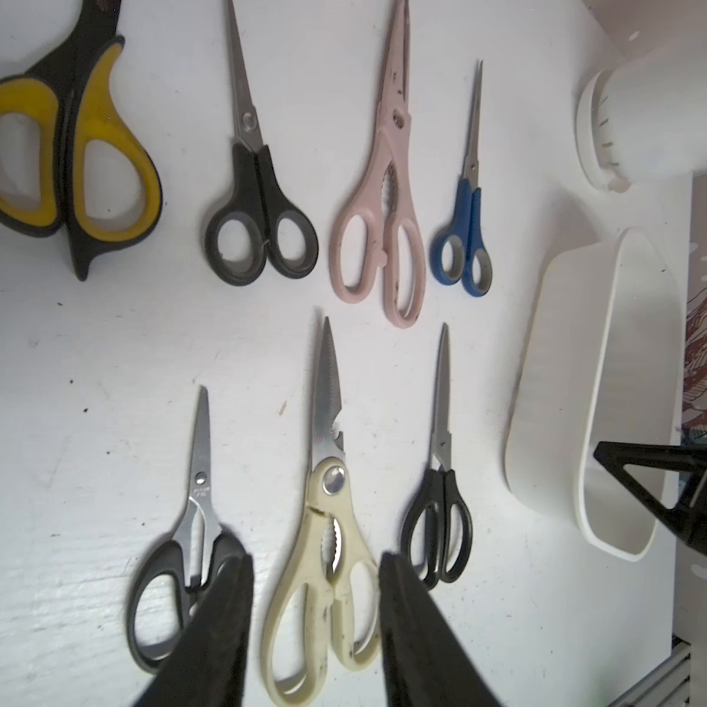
gripper-frame up/down to the blue-handled scissors:
up by 0.9 inches
the blue-handled scissors sideways distance from gripper:
right by 4.1 inches
the blue-handled scissors along-axis distance ahead of gripper:
9.0 inches
